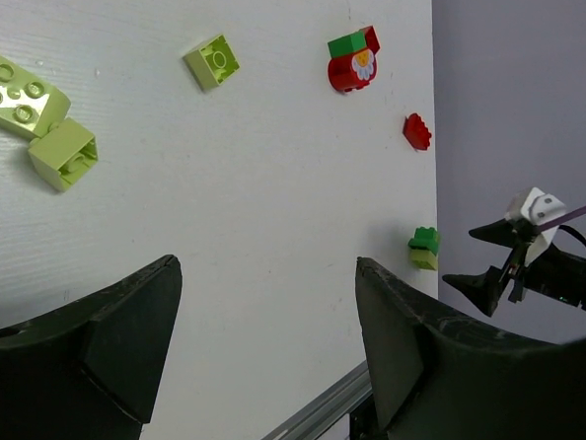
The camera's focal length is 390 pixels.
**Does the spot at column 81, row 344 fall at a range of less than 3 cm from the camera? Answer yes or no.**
no

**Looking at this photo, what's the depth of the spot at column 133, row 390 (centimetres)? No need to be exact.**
10 cm

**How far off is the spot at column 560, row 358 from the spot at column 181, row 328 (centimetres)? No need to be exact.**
31 cm

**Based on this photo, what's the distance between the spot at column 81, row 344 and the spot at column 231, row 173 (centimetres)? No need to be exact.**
29 cm

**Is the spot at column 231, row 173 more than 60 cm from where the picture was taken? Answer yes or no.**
no

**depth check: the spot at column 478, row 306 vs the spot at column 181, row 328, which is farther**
the spot at column 478, row 306

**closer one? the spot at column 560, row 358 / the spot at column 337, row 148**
the spot at column 560, row 358

